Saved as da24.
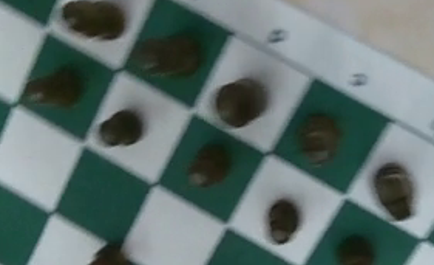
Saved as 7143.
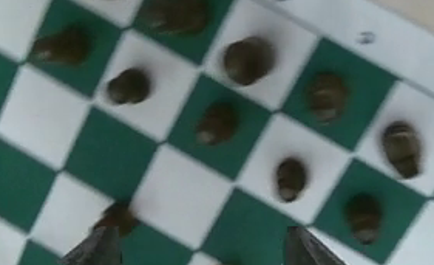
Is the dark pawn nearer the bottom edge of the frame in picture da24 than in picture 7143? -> yes
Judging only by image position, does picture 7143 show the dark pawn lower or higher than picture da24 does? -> higher
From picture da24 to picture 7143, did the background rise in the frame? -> yes
